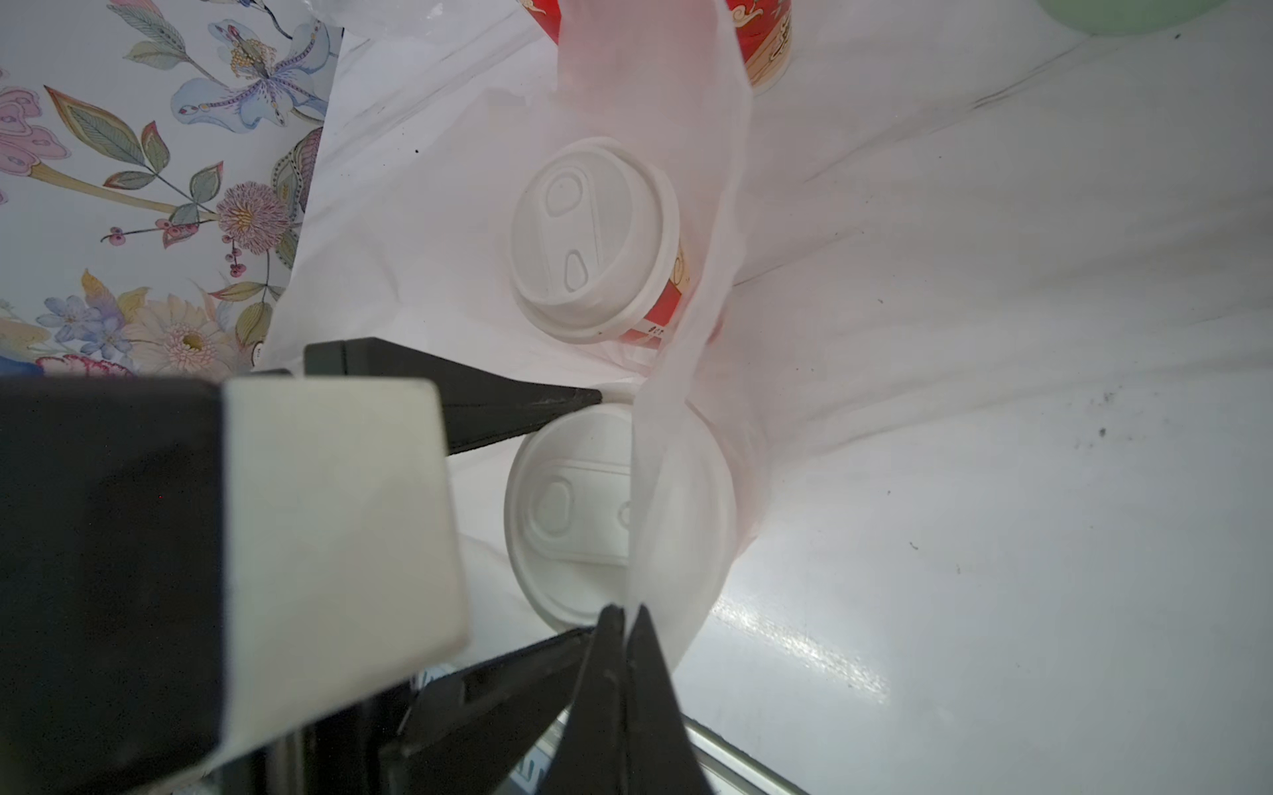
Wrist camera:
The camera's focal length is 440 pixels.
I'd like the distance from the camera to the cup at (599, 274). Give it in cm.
18.0 cm
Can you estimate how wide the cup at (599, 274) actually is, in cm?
7.6 cm
